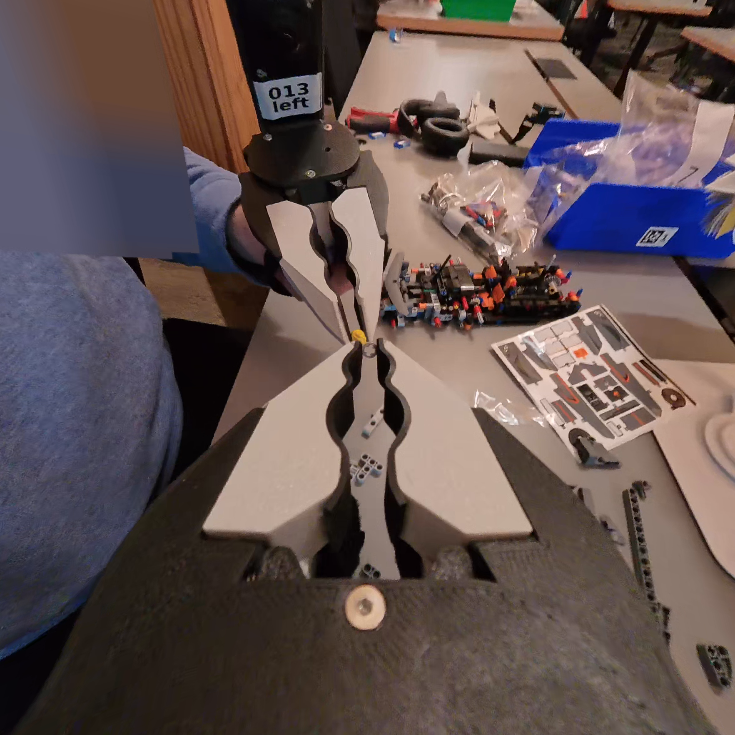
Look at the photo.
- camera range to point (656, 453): 32.0cm
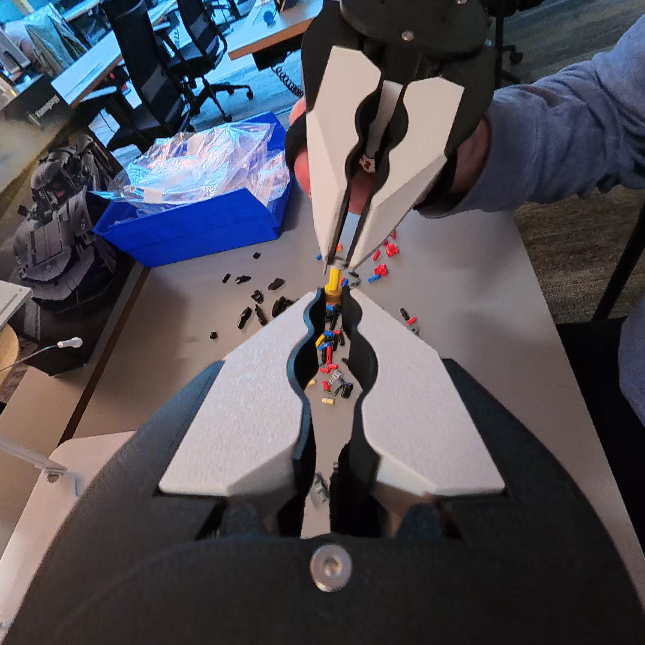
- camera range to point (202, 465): 6.8cm
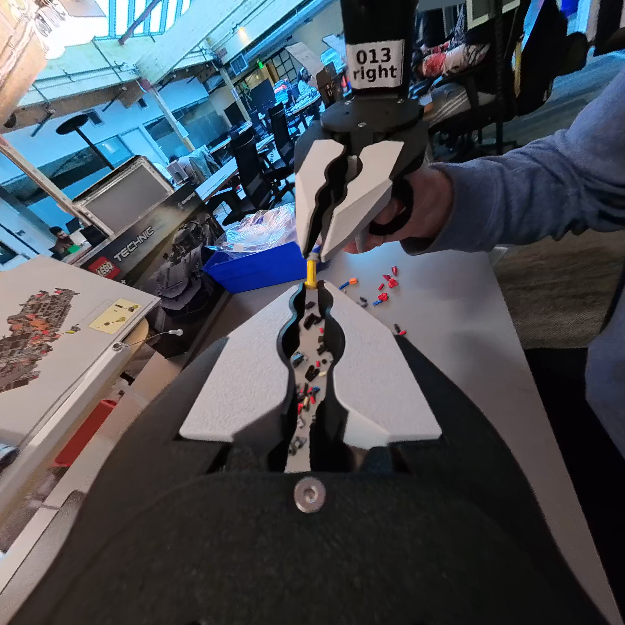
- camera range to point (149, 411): 6.8cm
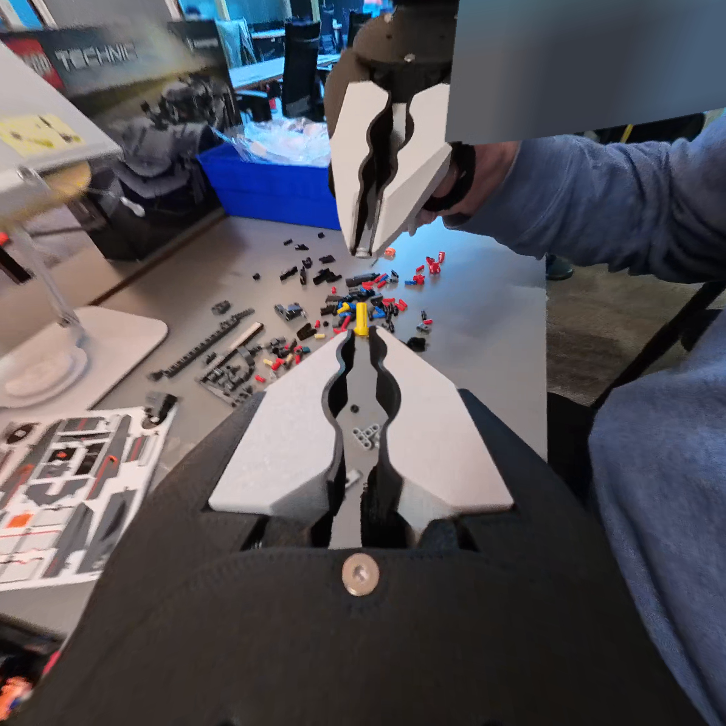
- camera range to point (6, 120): 27.1cm
